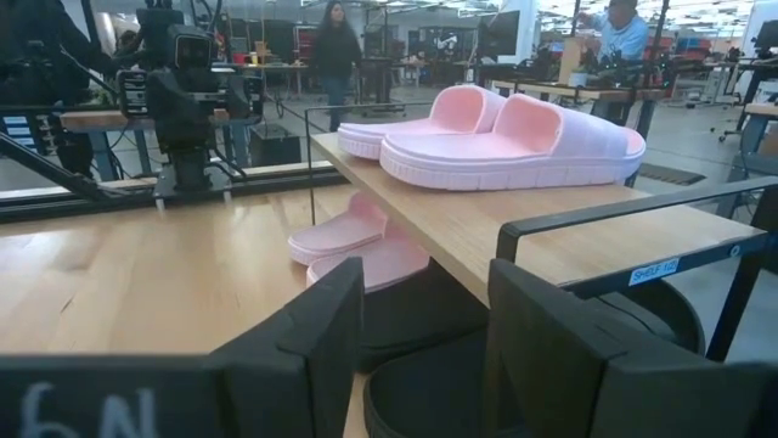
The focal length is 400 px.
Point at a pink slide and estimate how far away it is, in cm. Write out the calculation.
Position in the image: (466, 107)
Endpoints: (339, 142), (504, 100)
Span in pixels = √((504 − 339)² + (142 − 100)²) = 170 px
Physical span ≈ 16.4 cm
Depth = focal length × physical span / span in pixels = 400 × 16.4 / 170 = 38.6 cm
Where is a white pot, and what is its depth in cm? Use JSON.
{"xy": [576, 80], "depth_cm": 332.0}
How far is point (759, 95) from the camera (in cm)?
371.2
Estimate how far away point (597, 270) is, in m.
0.196
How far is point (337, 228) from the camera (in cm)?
51.9
